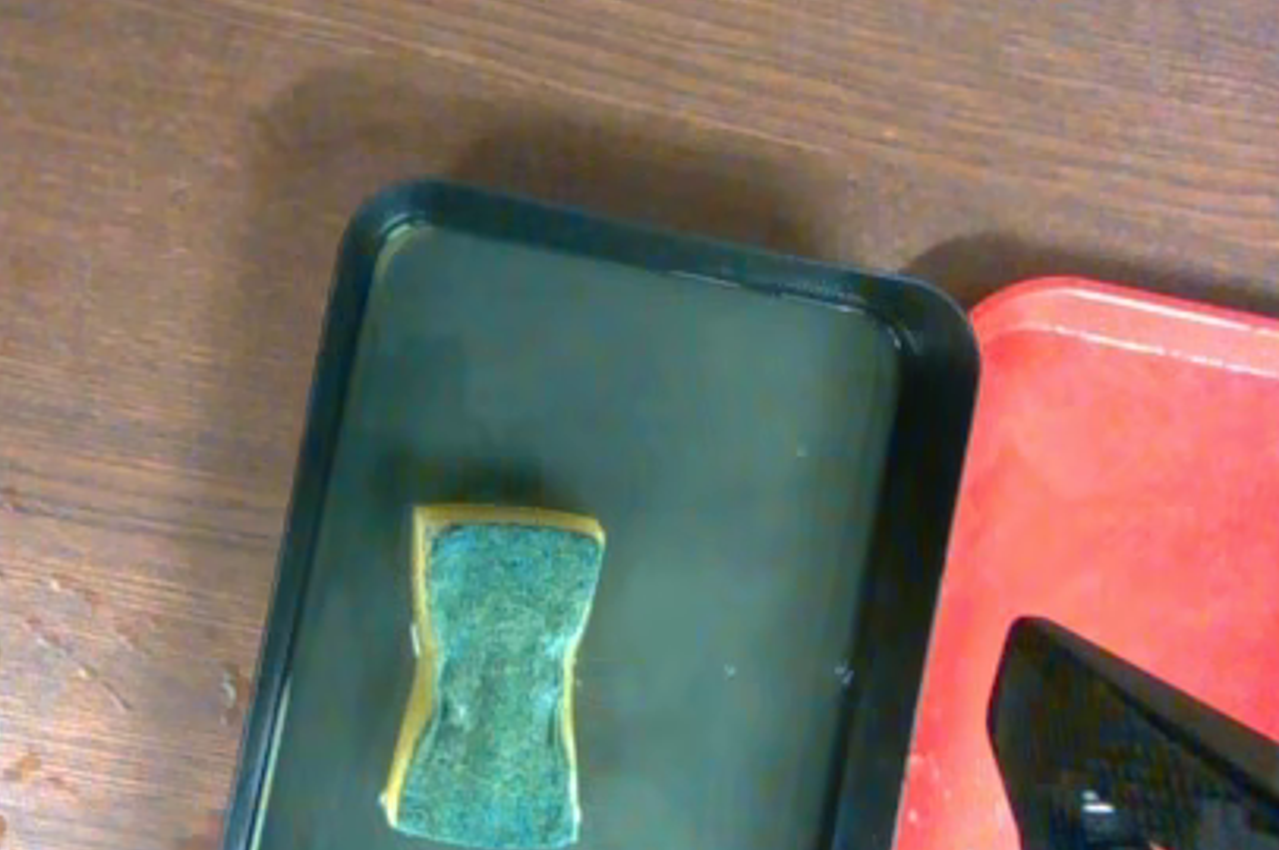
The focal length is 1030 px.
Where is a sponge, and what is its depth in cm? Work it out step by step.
Location: (496, 675)
Opposite edges: (416, 671), (576, 685)
Apparent size = sqrt((576 - 416)^2 + (685 - 671)^2) = 161 px
True size: about 4.7 cm
Depth = focal length * true size / apparent size = 1030 * 4.7 / 161 = 30.1 cm
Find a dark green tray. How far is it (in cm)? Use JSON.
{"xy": [751, 476], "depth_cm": 32.9}
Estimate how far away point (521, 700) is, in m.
0.29
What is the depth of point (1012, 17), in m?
0.35
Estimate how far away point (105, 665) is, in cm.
31.5
